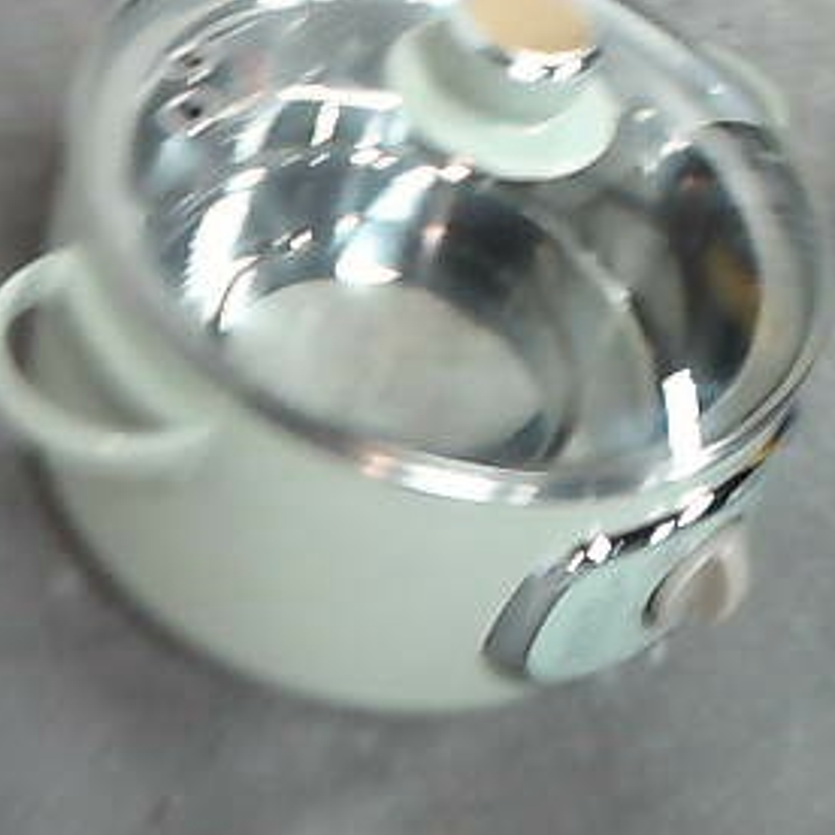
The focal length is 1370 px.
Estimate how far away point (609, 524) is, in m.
0.36
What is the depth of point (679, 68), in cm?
49.7
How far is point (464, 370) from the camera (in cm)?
53.7
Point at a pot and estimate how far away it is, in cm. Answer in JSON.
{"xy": [422, 297], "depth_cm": 55.8}
